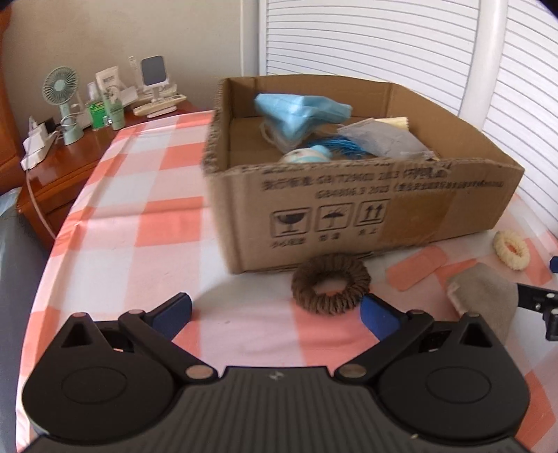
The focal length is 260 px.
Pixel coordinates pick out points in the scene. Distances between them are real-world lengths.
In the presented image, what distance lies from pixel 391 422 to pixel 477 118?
47.6 cm

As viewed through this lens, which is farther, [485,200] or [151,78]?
[151,78]

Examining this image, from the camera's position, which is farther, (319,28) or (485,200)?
(319,28)

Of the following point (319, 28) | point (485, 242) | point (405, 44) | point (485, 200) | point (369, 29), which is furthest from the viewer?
point (319, 28)

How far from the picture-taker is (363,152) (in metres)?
0.235

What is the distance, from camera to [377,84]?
0.310 meters

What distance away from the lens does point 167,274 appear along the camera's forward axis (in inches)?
6.47

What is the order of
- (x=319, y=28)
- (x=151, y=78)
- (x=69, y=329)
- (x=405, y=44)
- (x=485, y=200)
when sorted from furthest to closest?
(x=319, y=28) > (x=151, y=78) > (x=405, y=44) > (x=485, y=200) > (x=69, y=329)

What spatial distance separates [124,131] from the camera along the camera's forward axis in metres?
0.347

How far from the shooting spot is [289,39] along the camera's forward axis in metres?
0.647

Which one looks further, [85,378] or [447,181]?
[447,181]

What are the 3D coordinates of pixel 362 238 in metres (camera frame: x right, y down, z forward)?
(0.054, 0.003, 0.155)

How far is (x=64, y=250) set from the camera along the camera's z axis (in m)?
0.169

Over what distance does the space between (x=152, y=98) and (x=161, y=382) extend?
2.459 ft

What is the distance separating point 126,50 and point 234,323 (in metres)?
0.858

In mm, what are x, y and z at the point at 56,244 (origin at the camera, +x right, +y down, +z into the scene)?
(-208, 11, 181)

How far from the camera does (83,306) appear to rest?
139 millimetres

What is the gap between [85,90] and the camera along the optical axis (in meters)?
0.552

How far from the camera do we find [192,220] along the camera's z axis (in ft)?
0.656

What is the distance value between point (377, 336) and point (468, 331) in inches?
1.74

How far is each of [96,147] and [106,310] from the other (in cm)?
46.1

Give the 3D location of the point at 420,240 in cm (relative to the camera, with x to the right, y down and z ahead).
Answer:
(10.6, 0.6, 17.0)

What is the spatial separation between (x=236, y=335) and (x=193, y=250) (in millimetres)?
72
